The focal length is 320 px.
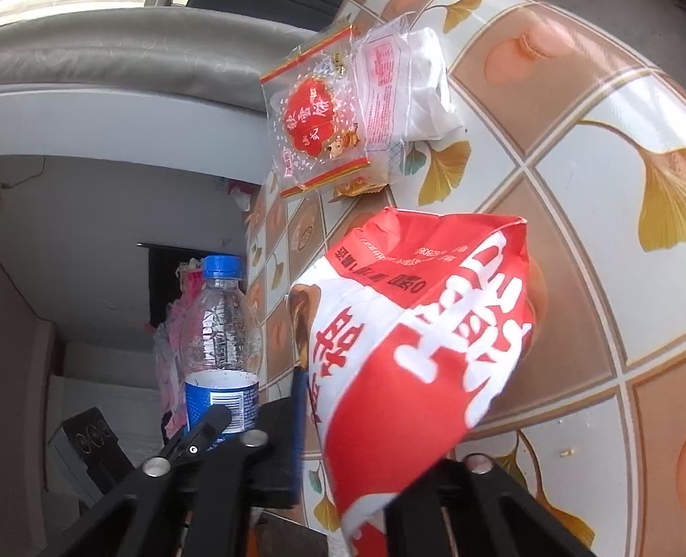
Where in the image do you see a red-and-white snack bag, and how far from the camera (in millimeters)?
(421, 371), 69 millimeters

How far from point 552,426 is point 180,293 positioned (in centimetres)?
305.1

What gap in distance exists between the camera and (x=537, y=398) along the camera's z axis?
108 millimetres

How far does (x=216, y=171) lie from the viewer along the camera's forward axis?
3.462 ft

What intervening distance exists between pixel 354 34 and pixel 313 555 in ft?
5.90

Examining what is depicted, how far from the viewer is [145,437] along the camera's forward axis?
3.22 meters

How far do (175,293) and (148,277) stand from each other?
0.32 m

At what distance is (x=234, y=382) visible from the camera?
0.709 ft

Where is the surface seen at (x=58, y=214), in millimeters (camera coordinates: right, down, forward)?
(-2080, -534, 1618)

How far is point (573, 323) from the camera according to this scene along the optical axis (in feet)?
0.33

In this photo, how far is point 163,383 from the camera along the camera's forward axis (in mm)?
2330

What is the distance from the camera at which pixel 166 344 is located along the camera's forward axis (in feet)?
8.03

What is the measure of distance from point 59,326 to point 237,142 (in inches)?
170.66

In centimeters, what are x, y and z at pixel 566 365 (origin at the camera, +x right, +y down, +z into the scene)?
(8.9, 3.2, 9.9)

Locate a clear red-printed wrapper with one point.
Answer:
(317, 118)

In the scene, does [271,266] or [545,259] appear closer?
[545,259]

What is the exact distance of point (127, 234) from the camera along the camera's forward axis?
2.01 meters

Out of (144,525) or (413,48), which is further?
(413,48)

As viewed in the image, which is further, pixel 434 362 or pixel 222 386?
pixel 222 386
